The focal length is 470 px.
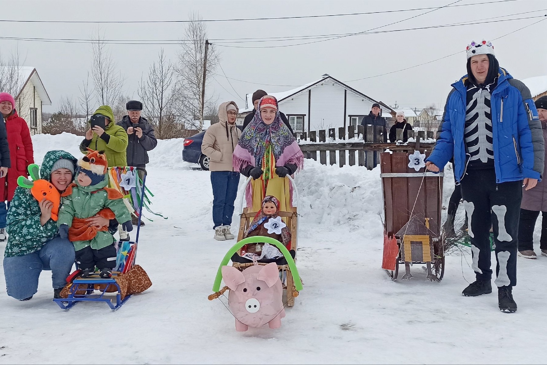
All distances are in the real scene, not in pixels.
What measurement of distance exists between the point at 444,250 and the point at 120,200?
3278mm

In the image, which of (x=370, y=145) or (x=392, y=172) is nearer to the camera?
(x=392, y=172)

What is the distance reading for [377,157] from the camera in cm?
955

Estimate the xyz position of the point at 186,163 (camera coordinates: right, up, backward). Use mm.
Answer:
(-3438, 757, -18422)

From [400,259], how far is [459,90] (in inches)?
67.2

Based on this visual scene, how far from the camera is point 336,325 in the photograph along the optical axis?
3.49 meters

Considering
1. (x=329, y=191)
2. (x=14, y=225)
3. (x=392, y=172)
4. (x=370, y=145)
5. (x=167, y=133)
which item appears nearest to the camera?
(x=14, y=225)

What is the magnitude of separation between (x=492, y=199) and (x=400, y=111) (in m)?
5.76

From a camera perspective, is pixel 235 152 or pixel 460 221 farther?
pixel 460 221

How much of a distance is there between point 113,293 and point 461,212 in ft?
16.8

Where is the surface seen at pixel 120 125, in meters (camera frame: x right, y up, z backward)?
(-2.40, 0.90, -7.32)

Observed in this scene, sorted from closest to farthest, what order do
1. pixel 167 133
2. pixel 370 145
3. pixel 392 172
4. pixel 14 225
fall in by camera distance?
pixel 14 225, pixel 392 172, pixel 370 145, pixel 167 133

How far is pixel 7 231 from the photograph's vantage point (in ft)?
13.7

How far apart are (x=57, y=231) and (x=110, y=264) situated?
0.54 metres

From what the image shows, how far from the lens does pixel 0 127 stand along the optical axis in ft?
19.2

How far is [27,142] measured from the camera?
6656 millimetres

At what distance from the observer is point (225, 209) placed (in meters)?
7.11

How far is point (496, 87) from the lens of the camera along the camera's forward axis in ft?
12.7

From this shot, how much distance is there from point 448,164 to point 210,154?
4136 mm

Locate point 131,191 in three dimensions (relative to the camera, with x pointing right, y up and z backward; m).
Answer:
(-1.99, -0.13, -6.54)

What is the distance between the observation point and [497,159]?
381 centimetres

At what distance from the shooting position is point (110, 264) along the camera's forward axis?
4.22 meters

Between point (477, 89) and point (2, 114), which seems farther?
point (2, 114)
